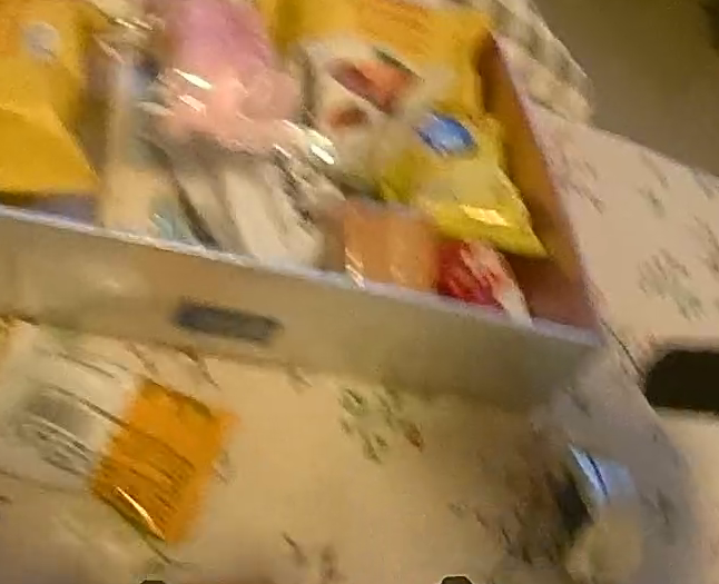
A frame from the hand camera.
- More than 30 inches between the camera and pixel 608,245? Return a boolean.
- false
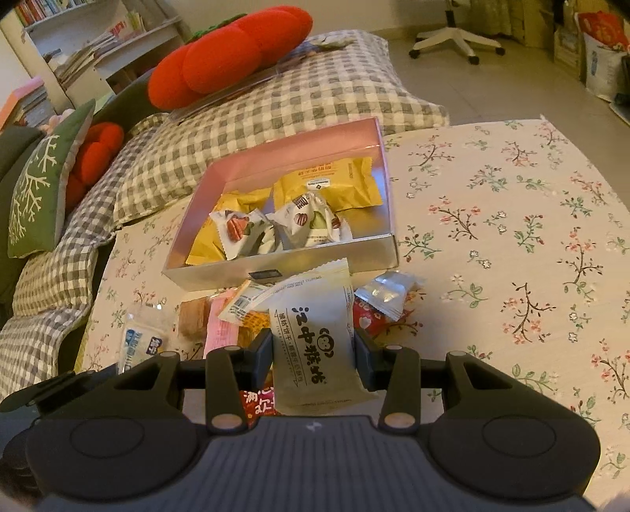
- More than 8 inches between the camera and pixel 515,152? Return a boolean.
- true
